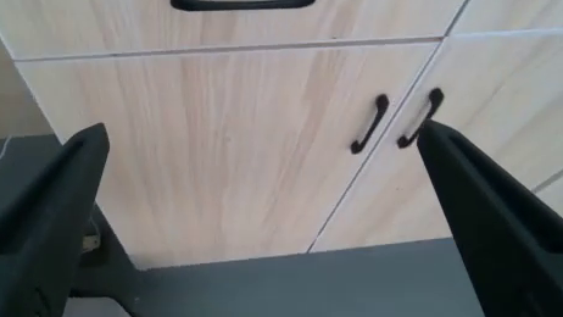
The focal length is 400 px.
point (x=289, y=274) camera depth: 107.3 centimeters
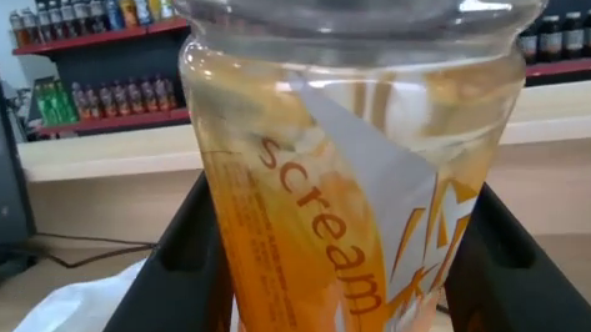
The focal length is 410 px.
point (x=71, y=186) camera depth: 57.5 centimeters
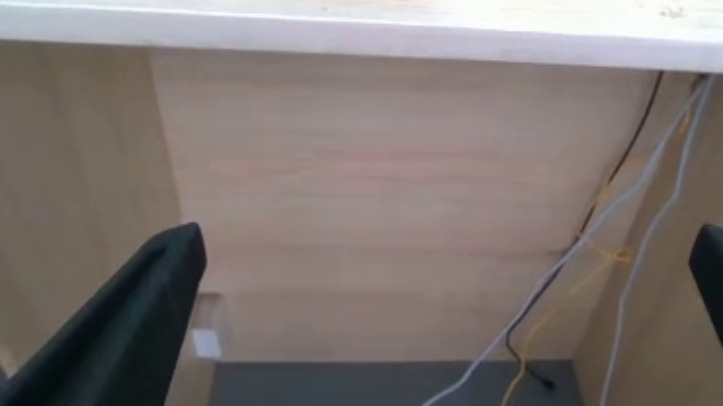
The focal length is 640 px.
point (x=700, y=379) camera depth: 84.6 centimeters
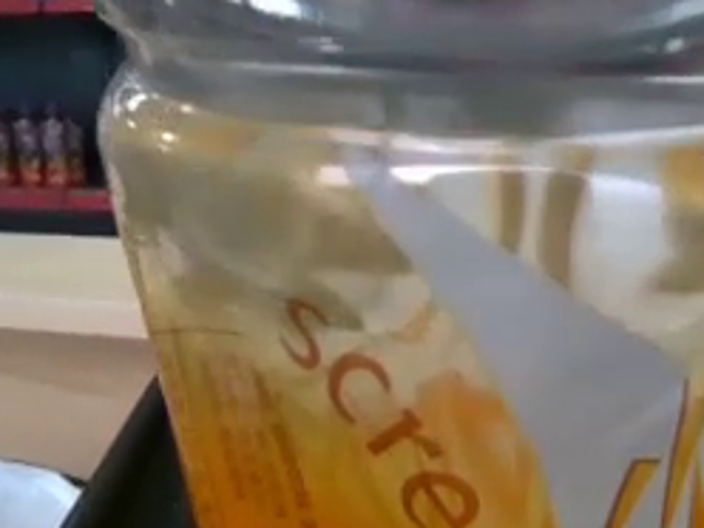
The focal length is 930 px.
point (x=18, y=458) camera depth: 62.4 centimeters
